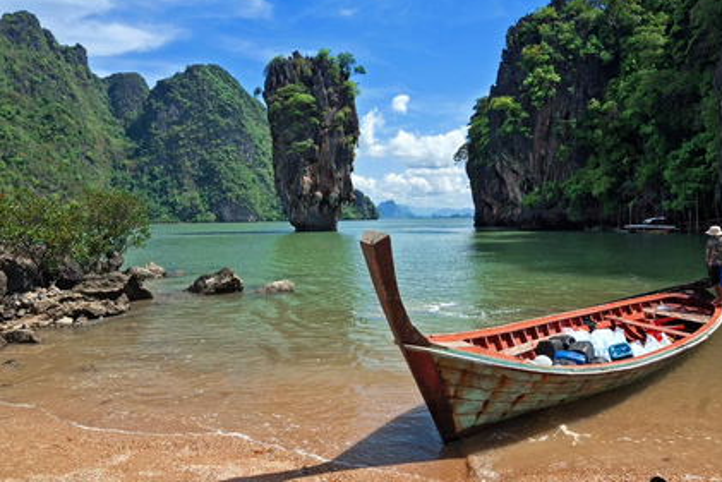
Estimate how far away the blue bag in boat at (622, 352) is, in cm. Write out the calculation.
Opposite edges: (608, 354), (632, 349)
True span: about 31.0 cm
Span in pixels = sqrt((632 - 608)^2 + (354 - 349)^2) = 25 px
Focal length: about 480 px
Distance = focal length * true span / span in pixels = 480 * 31.0 / 25 = 595.2 cm
